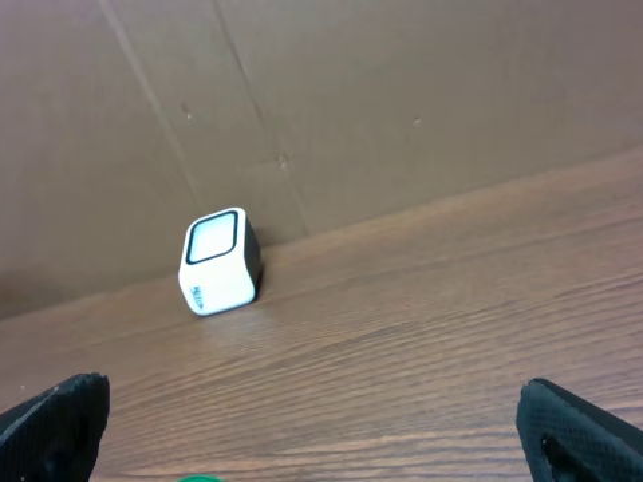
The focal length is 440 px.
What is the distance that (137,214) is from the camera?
68.9cm

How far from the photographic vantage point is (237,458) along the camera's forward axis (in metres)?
0.331

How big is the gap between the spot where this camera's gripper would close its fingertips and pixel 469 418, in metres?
0.239

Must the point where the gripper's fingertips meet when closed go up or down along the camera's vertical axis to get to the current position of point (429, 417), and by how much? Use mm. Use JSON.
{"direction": "down", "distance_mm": 89}

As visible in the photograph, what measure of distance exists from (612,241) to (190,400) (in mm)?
421

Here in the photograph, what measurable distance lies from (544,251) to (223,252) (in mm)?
356

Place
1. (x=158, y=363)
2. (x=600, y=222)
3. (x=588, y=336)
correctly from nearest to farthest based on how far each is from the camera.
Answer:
(x=588, y=336) → (x=600, y=222) → (x=158, y=363)

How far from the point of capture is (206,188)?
649 mm

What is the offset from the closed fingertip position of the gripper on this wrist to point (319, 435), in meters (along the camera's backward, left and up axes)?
(-0.229, -0.001, -0.111)

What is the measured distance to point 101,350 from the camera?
1.857 ft

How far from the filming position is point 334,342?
1.357ft

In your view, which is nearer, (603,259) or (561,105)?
(603,259)

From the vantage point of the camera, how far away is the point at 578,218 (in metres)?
0.455

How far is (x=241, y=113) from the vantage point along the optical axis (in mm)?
588

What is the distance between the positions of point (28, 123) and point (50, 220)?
0.163 metres

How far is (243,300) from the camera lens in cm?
53.1

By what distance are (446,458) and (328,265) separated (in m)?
0.305

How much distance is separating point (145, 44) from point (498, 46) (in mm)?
443

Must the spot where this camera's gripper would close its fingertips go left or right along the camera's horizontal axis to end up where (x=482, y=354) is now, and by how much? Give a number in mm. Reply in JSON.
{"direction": "right", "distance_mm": 127}

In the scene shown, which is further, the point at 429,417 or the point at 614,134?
the point at 614,134

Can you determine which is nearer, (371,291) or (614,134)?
(371,291)

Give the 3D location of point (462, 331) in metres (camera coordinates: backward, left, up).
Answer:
(-0.368, -0.119, -0.076)

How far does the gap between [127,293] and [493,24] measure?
649 millimetres

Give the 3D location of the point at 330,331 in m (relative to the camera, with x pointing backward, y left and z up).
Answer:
(-0.431, -0.008, -0.089)

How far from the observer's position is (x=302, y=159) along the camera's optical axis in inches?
23.95

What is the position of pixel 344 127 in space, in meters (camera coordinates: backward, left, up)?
(-0.579, -0.031, 0.151)

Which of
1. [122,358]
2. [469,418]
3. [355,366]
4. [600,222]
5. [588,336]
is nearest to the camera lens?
[469,418]
